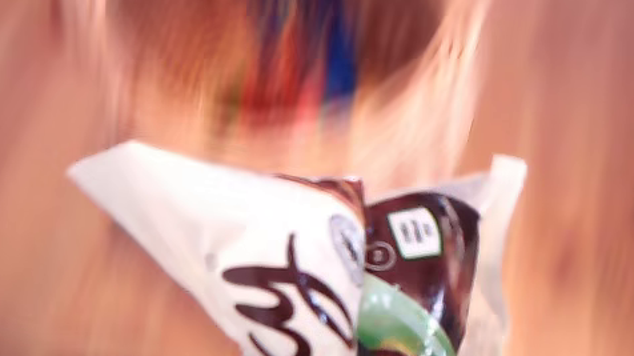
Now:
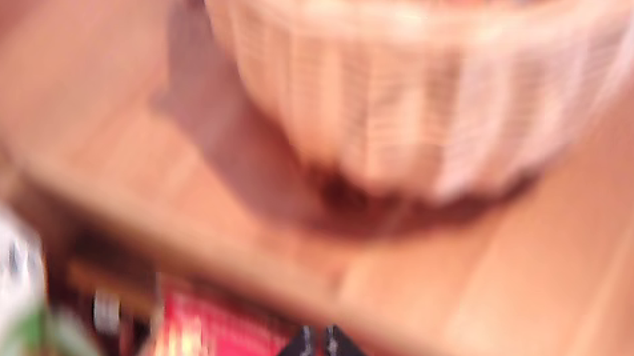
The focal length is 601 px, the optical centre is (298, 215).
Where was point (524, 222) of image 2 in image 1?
hidden
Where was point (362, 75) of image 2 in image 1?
hidden
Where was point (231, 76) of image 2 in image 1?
hidden
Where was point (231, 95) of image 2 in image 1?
hidden
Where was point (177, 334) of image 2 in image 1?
out of view
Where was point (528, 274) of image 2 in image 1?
hidden
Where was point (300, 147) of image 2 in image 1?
hidden
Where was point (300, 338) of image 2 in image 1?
on the gripper
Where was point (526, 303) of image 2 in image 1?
hidden
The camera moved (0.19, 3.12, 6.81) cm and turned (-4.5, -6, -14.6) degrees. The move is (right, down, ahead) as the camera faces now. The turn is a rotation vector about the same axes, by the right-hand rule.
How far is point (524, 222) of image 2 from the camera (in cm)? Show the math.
Same point in image 1: hidden, so can't triangulate
Depth ≈ 27.5 cm
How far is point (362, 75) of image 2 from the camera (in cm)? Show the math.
Same point in image 1: hidden, so can't triangulate
Depth ≈ 19.9 cm
